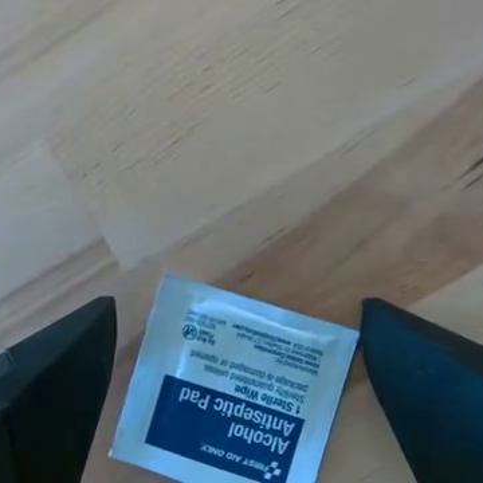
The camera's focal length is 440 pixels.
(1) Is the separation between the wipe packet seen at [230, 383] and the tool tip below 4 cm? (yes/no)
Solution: Yes
